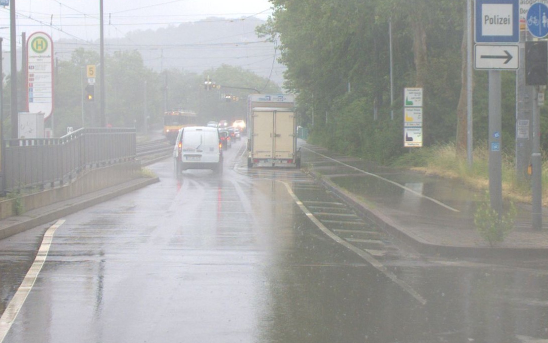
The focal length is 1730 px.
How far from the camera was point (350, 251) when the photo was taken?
879 inches

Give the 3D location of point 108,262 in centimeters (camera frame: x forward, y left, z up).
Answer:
(5683, 543, -298)

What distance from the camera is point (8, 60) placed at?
27.8 meters

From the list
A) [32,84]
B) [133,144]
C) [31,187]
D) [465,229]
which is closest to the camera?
[465,229]

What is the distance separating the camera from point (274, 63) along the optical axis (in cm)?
2230

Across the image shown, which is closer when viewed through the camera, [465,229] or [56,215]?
[465,229]

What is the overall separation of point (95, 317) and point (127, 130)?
12.1m

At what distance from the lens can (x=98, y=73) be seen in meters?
56.3

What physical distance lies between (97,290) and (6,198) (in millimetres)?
29826

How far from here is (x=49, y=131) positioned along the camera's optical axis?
32.8m

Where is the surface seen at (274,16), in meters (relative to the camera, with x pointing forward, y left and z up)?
(22.24, -0.01, 1.97)

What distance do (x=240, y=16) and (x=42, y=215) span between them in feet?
24.8

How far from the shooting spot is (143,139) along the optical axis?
50.8m

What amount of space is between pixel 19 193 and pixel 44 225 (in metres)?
1.80

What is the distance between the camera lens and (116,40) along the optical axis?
45875mm

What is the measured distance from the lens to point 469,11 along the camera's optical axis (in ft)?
72.6

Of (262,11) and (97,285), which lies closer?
(262,11)

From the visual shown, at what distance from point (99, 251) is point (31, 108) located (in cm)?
2606

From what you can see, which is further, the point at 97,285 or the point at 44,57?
the point at 97,285

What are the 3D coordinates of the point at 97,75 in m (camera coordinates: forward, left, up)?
(56.33, 5.74, 3.10)

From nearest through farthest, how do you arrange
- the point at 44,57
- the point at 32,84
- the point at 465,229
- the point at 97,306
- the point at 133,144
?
1. the point at 465,229
2. the point at 32,84
3. the point at 44,57
4. the point at 133,144
5. the point at 97,306

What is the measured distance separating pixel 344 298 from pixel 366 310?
326 millimetres

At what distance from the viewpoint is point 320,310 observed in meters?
22.2
